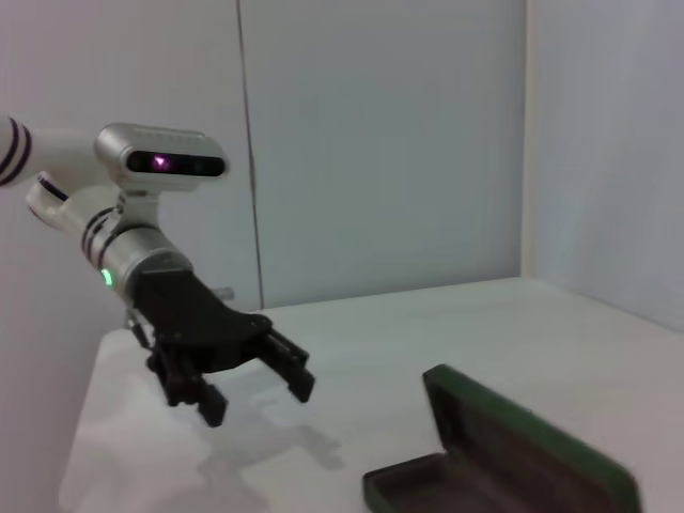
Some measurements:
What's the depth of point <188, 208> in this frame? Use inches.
31.2 in
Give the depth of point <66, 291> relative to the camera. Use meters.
0.776 m
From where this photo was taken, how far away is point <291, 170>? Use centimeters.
82.1 cm
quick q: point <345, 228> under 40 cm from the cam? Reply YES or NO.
NO
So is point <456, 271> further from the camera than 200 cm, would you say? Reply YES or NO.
NO
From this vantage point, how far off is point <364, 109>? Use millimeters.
829 mm
